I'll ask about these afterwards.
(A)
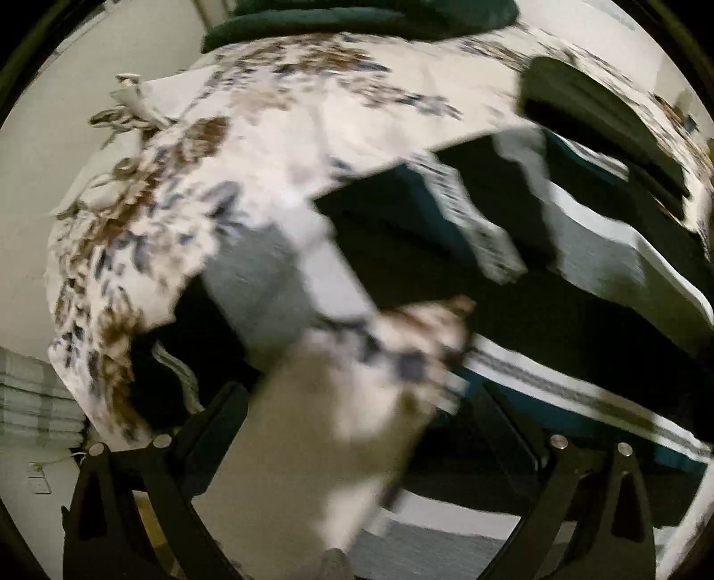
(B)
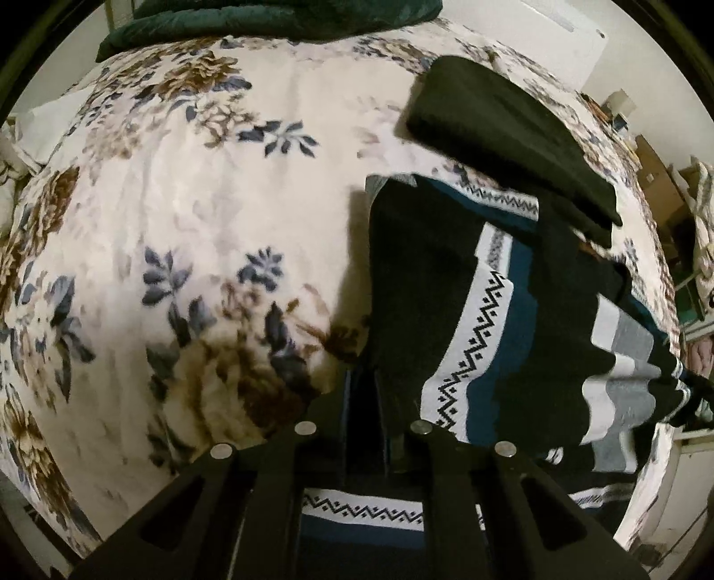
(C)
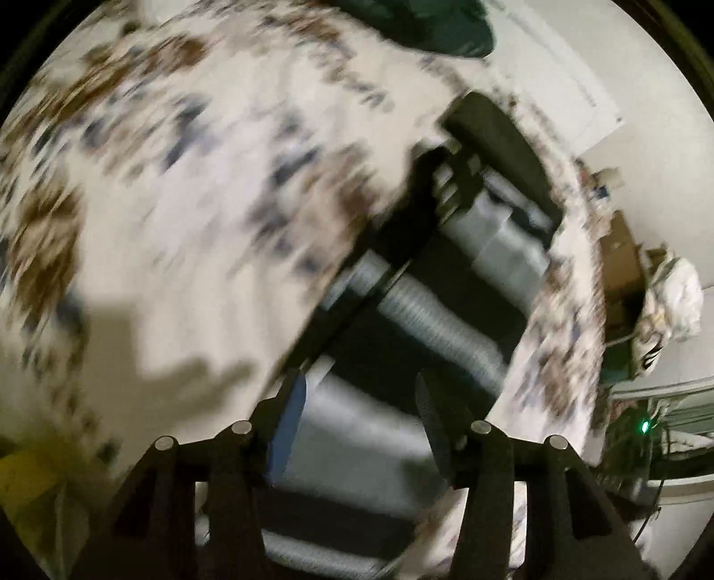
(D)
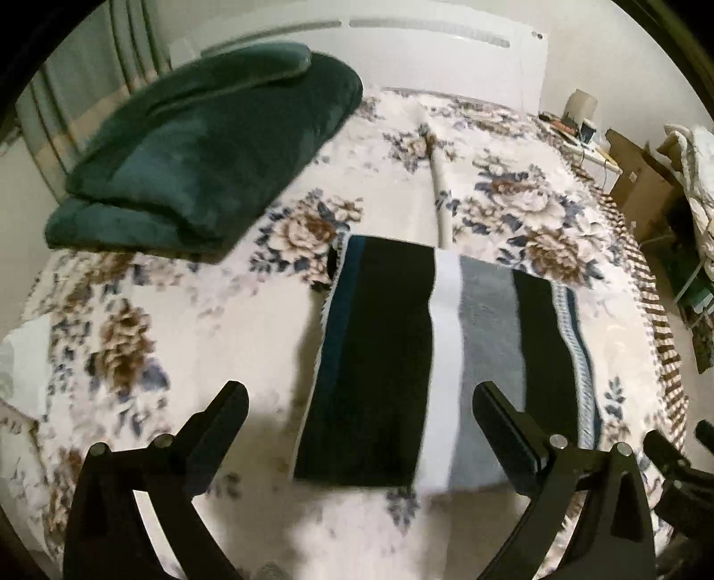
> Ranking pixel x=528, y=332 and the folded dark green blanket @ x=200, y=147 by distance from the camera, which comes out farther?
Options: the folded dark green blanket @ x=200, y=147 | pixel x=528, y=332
the folded dark green blanket @ x=200, y=147
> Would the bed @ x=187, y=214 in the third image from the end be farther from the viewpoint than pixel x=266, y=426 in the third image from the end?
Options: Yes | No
Yes
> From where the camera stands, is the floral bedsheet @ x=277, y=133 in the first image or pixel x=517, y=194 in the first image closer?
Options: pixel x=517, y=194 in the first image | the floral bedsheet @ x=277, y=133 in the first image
pixel x=517, y=194 in the first image
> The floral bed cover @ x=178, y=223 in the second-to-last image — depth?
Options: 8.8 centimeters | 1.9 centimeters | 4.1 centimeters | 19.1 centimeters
19.1 centimeters
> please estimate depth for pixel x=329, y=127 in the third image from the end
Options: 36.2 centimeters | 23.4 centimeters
23.4 centimeters
